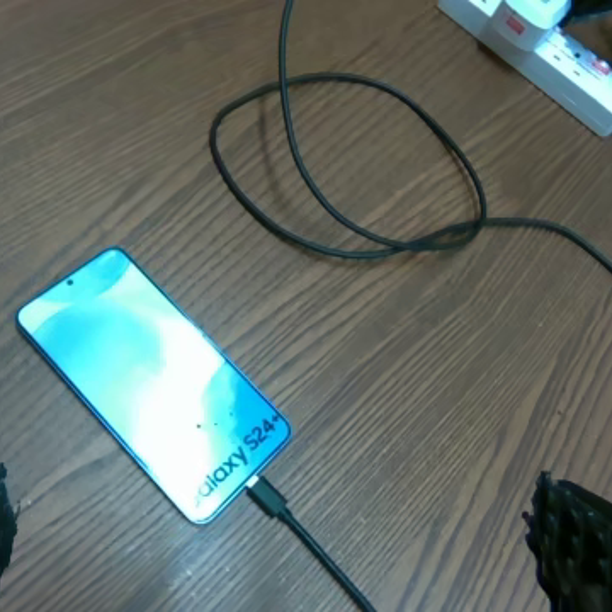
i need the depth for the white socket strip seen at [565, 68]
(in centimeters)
49.0 cm
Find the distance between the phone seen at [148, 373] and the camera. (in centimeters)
31.0 cm
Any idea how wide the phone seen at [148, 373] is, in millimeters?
74 mm
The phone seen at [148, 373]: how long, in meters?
0.156 m
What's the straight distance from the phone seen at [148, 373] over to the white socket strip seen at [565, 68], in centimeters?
45.1 cm
